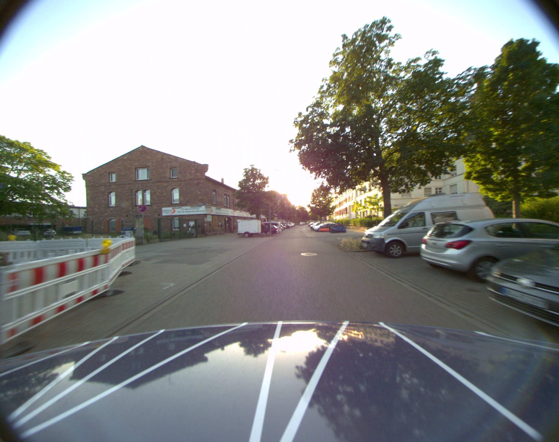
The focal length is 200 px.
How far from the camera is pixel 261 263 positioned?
27.5 feet

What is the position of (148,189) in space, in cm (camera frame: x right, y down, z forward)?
(-1759, -449, 2605)

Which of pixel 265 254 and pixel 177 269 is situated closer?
pixel 177 269

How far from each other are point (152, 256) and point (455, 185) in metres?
42.3

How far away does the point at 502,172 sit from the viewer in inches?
427

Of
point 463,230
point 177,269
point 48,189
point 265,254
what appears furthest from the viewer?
point 48,189

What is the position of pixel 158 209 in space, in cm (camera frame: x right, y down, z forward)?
(-1604, -174, 2585)

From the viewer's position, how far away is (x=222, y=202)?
29.9 meters

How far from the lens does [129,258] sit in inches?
307

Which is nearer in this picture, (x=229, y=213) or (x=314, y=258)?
(x=314, y=258)

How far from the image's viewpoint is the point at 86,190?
89.8ft

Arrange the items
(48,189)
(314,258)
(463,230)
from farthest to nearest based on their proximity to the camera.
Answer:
(48,189) > (314,258) > (463,230)

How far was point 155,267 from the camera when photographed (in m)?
8.21

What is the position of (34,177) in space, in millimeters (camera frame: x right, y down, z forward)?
(-40043, -7444, 31921)

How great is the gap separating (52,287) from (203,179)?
23350 millimetres

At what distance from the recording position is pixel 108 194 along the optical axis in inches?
1066

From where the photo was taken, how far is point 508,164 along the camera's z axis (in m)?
10.3

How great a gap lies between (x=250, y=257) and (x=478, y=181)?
13897 mm

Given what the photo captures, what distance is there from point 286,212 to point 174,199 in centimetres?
4030

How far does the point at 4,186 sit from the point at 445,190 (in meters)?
69.4

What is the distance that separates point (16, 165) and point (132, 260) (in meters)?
35.5

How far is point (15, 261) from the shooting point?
316 inches

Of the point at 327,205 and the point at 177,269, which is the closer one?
the point at 177,269
